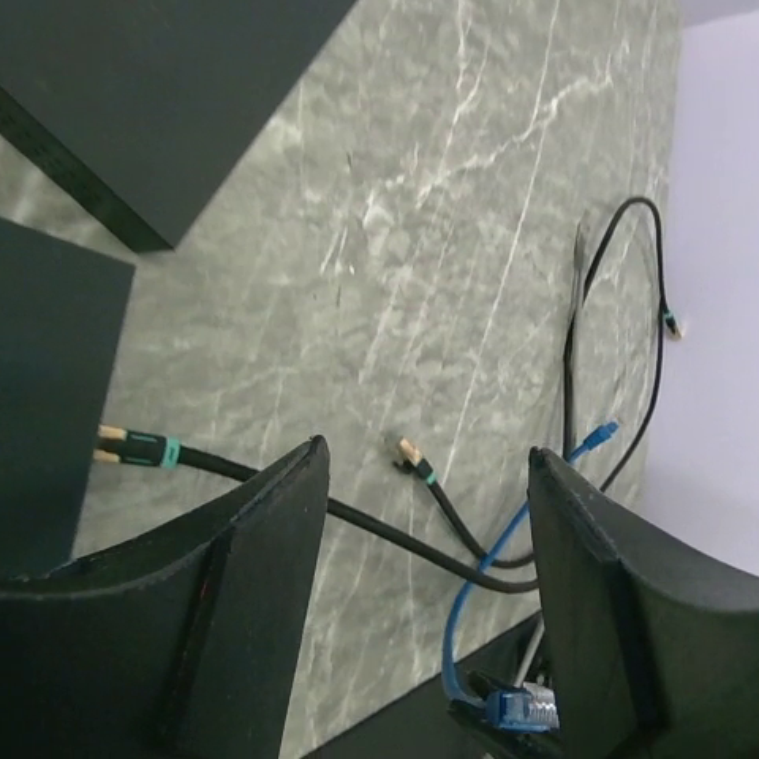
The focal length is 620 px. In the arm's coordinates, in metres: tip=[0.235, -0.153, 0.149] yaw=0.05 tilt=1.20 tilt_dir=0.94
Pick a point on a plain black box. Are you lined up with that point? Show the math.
Plain black box: at (135, 101)
Going straight down, the gripper lands at: (112, 415)
Error right in the picture ~ -0.007 m (measured in the arm's xy plane; from this camera angle, the point appears right of the landing spot)
Error up in the picture ~ 0.103 m
Picture right, in the arm's axes = (cos(yaw), sin(yaw)) = (cos(0.05), sin(0.05)) = (0.999, 0.050)
Picture up, in the arm's axes = (-sin(yaw), cos(yaw)) = (-0.050, 0.999)
Move = error right * picture right + error up * picture up = -0.007 * (0.999, 0.050) + 0.103 * (-0.050, 0.999) = (-0.012, 0.103) m
New position = tip + move = (0.235, -0.153) + (-0.012, 0.103) = (0.223, -0.050) m
Length of the move = sqrt((-0.012)**2 + 0.103**2) = 0.104 m
Lined up (within 0.02 m)? 0.104 >= 0.02, so no
